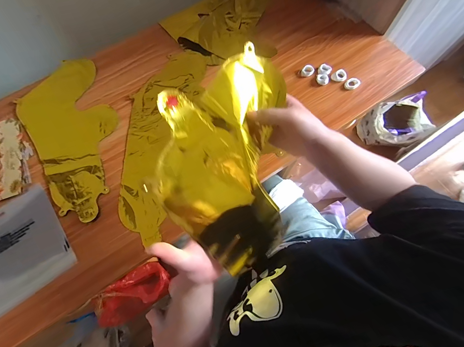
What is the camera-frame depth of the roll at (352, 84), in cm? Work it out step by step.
Edge pixels: (344, 88), (360, 80)
True size across the line of sight: about 4.3 cm
Size in pixels = sqrt((360 - 344)^2 + (88 - 80)^2) = 18 px
Focal length: about 220 px
Depth = focal length * true size / size in pixels = 220 * 4.3 / 18 = 52.6 cm
